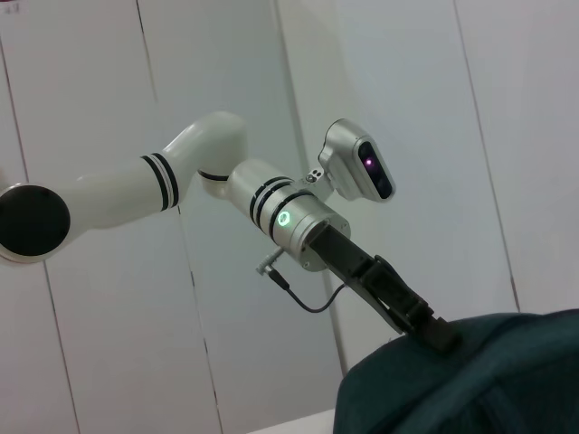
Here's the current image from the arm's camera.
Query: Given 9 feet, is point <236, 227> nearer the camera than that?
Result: yes
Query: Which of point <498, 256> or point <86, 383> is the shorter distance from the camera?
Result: Looks like point <498, 256>.
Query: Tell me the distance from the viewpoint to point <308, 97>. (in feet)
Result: It's about 4 feet away.
